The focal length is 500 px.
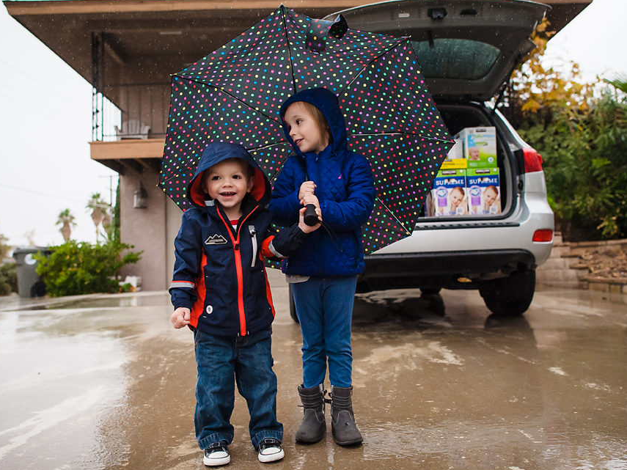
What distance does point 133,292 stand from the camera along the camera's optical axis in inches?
366

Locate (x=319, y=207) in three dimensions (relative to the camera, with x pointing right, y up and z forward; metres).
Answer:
(0.02, 0.10, 1.81)

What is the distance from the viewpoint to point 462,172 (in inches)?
151

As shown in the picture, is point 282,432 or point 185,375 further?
point 185,375

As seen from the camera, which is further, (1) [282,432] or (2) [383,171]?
(2) [383,171]

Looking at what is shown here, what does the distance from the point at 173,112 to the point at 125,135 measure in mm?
7991

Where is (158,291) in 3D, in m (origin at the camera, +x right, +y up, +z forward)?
(-2.98, -1.09, 9.58)

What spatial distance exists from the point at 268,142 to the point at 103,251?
800cm

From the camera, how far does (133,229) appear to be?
978cm

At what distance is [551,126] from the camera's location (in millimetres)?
8843

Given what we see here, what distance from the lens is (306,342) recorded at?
205 cm

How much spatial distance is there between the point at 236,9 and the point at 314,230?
7978mm

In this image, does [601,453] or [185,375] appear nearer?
[601,453]

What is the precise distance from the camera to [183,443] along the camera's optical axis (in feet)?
6.38

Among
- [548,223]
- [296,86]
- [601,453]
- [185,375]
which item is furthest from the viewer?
[548,223]

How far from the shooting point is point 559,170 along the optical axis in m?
7.90

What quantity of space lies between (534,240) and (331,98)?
2.08 m

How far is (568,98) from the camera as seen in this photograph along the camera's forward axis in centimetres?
777

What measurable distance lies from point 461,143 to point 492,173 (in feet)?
1.12

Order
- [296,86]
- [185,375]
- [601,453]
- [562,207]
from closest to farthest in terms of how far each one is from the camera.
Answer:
1. [601,453]
2. [296,86]
3. [185,375]
4. [562,207]

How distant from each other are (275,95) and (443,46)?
1.69 m

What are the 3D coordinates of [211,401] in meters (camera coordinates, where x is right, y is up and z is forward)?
(-0.37, -0.60, 1.80)

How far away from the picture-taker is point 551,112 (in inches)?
362
